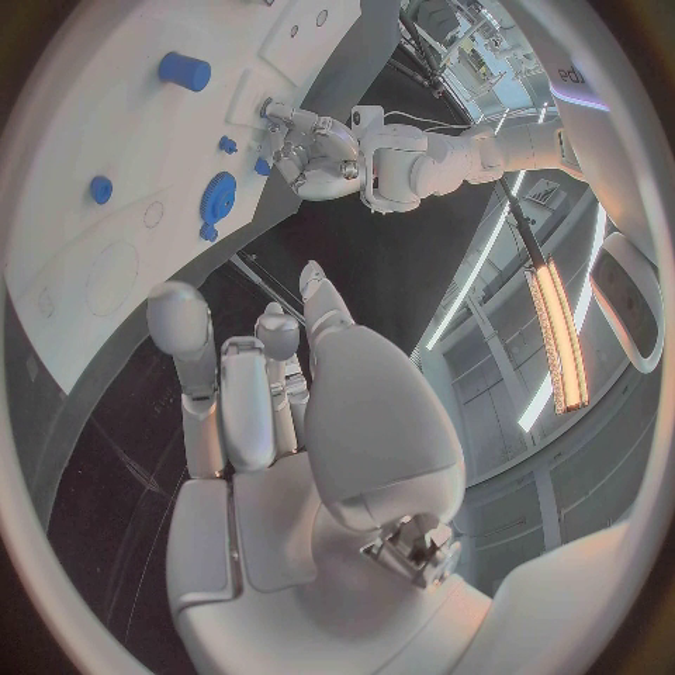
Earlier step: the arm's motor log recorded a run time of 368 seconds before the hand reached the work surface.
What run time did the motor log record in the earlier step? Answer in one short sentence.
The motor log recorded a run time of 368 seconds.
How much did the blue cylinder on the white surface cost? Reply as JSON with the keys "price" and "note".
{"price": null, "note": "The price can't be told from the photo."}
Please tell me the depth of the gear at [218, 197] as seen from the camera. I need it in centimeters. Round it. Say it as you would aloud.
nineteen centimetres
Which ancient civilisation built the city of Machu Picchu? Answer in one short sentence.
Machu Picchu was built by the Inca.
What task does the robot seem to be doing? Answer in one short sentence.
It seems to be handling or arranging blue parts on a white surface.
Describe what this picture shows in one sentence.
A fisheye view shows a pale robotic hand in the foreground and another robotic arm reaching over a white surface with several blue parts on it, in a room with bright strip lights.
